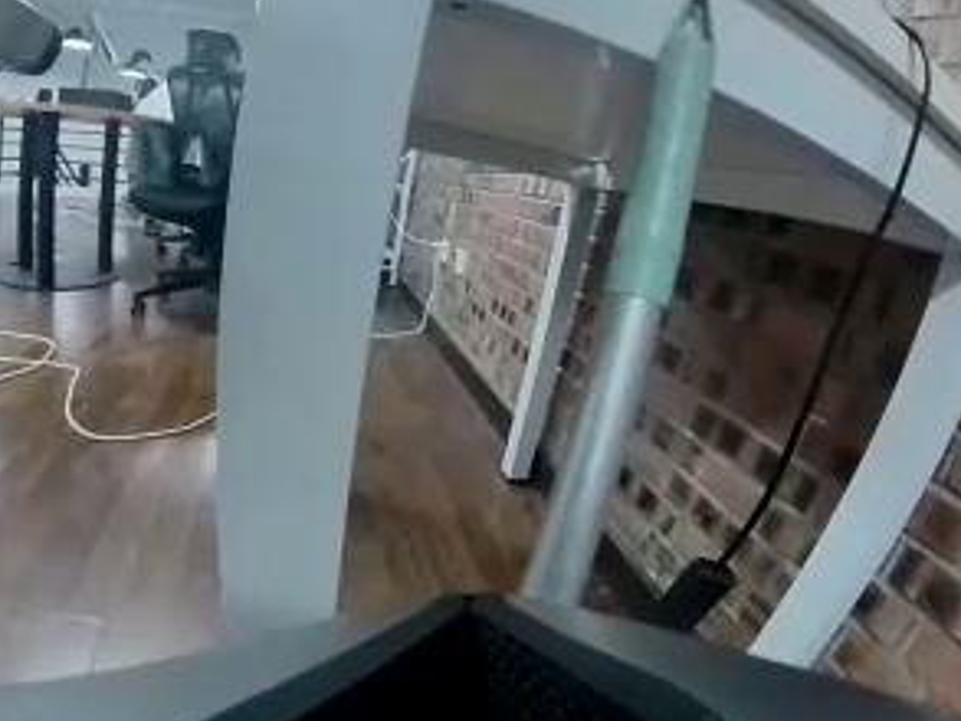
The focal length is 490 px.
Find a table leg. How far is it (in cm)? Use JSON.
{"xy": [306, 253], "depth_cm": 14.8}
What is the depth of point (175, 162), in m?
2.304
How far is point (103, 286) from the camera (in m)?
1.880
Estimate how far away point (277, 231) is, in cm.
14.4
